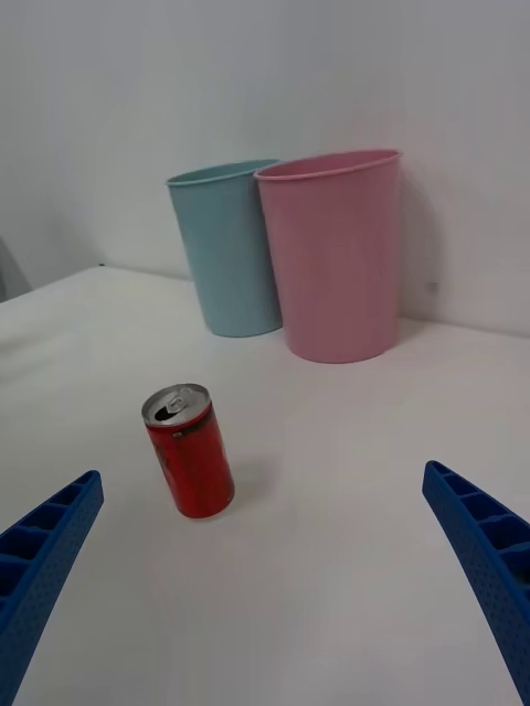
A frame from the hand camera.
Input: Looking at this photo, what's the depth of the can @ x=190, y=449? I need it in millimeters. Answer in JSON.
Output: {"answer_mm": 317}
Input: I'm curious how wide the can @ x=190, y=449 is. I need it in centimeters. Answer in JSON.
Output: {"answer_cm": 5.0}
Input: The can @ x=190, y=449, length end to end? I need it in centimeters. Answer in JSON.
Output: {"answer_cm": 11.1}
